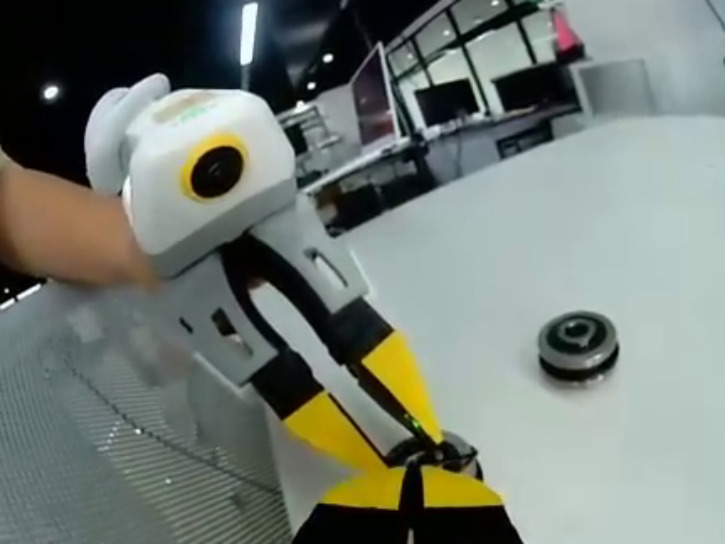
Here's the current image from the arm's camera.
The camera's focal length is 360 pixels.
Can you tell if the point at 426,297 is closer to the camera than the point at 577,539?
A. No
B. Yes
-> A
what depth is the point at 532,469 at
A. 6.5cm
B. 11.7cm
-> B
From the camera, how far is the point at 273,396?
A. 7.5cm
B. 12.7cm
-> B
What's the range from the camera to the point at 540,413?
A. 7.8cm
B. 14.0cm
-> B
Has the point at 695,357 got more than 5cm of space between it and the camera?
A. Yes
B. No
-> A
